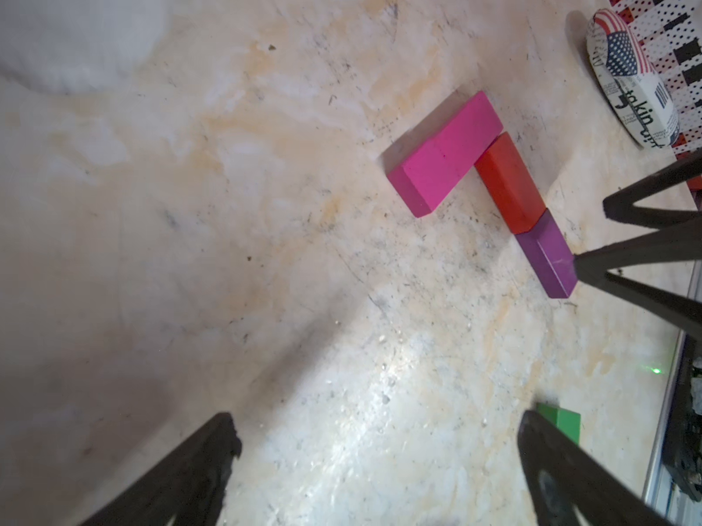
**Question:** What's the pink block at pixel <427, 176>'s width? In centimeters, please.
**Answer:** It measures about 2.8 cm.

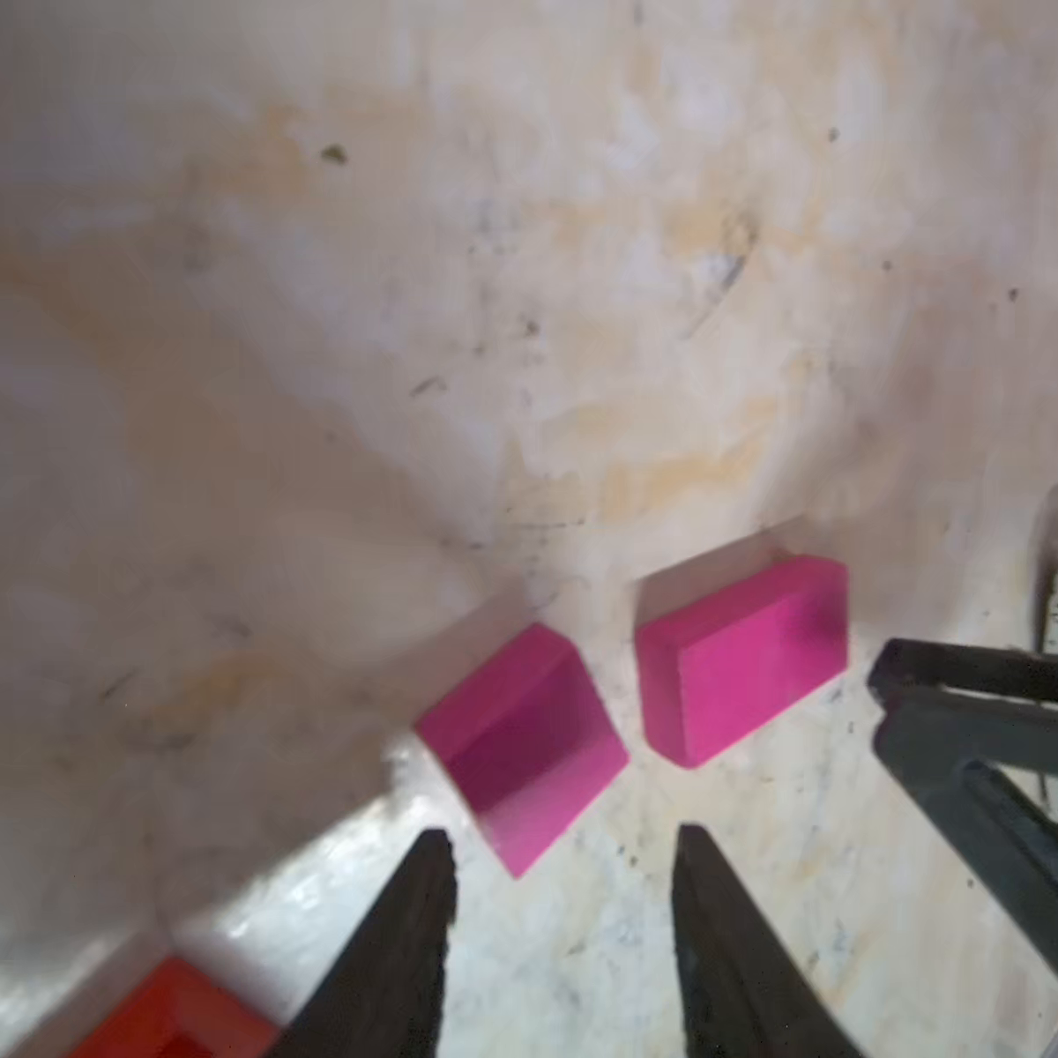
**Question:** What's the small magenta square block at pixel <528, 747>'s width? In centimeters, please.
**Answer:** It measures about 2.9 cm.

